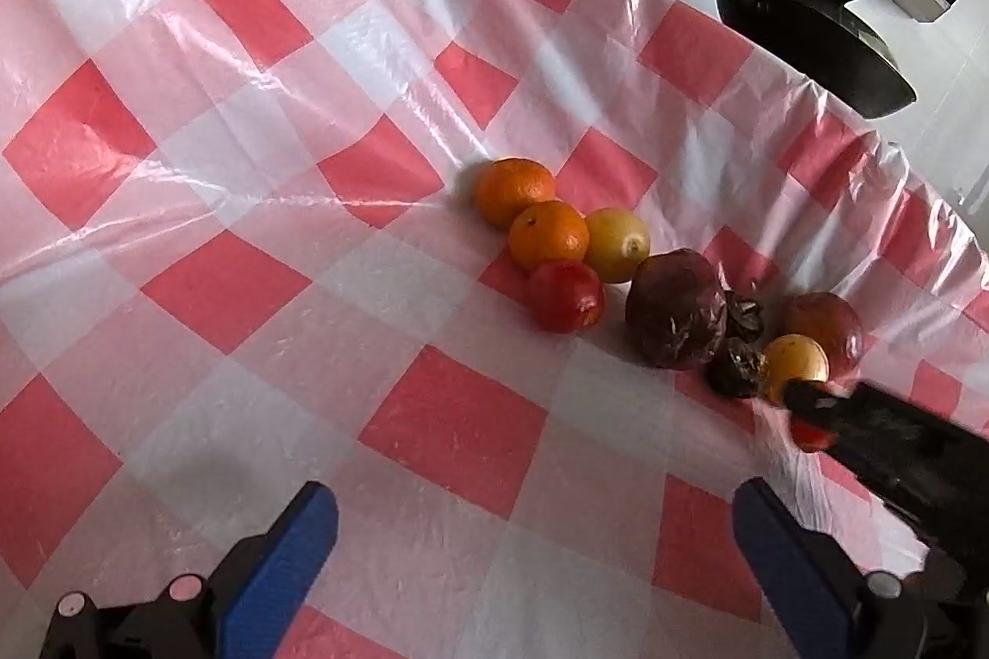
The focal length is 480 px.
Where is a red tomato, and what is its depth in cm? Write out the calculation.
Pixel: (565, 297)
Endpoints: (526, 297), (604, 297)
Apparent size = 604 - 526 = 78 px
Actual size: about 3.7 cm
Distance from the camera = focal length * actual size / apparent size = 480 * 3.7 / 78 = 22.8 cm
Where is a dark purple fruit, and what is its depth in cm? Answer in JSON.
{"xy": [678, 320], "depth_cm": 22.2}
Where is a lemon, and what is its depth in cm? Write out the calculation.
Pixel: (618, 243)
Endpoints: (617, 207), (617, 283)
Apparent size = 283 - 207 = 76 px
Actual size: about 4.4 cm
Distance from the camera = focal length * actual size / apparent size = 480 * 4.4 / 76 = 27.8 cm
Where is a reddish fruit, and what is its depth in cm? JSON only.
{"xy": [823, 323], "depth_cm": 27.9}
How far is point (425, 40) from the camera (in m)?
0.261
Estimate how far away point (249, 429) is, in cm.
13.4
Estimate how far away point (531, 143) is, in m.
0.304
